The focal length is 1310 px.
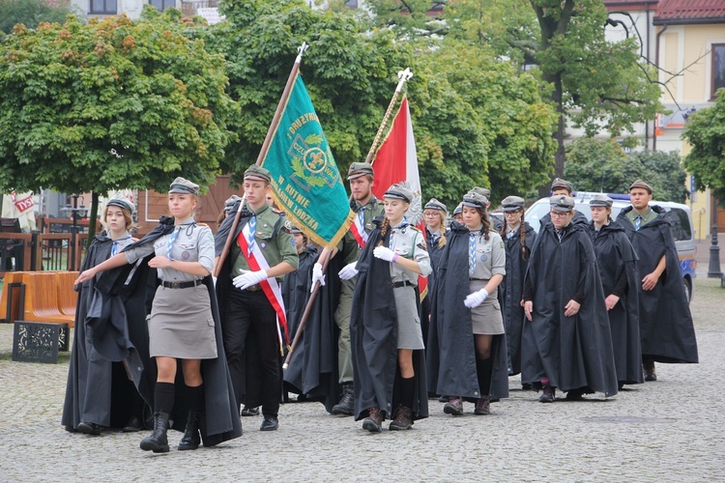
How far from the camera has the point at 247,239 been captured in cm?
924

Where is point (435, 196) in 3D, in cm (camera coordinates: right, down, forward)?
(155, -95, 2778)

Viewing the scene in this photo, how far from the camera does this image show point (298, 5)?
24.2 meters

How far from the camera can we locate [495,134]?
32.2 m

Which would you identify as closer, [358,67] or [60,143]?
[60,143]

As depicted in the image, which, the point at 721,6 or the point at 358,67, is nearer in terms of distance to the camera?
the point at 358,67

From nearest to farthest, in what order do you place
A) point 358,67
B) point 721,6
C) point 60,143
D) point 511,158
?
point 60,143, point 358,67, point 511,158, point 721,6

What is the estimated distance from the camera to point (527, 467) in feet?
25.0

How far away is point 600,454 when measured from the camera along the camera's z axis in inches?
321

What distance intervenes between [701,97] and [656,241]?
46.6m

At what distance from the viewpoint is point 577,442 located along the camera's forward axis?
870cm

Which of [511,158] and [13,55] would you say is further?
[511,158]

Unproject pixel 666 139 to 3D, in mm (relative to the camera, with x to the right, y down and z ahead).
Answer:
(13704, -4597, 59062)

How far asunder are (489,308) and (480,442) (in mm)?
2114

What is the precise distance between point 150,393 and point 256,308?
0.93 m

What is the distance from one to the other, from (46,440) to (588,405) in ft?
15.5

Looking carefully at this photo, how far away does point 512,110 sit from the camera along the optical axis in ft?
109

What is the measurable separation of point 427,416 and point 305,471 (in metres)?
2.39

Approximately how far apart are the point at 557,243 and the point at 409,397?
3.12 meters

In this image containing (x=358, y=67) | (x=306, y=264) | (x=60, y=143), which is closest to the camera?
(x=306, y=264)

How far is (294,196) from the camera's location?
10086 mm

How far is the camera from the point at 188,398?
27.6 feet

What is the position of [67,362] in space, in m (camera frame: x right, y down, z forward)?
(-3.31, 1.36, 14.70)
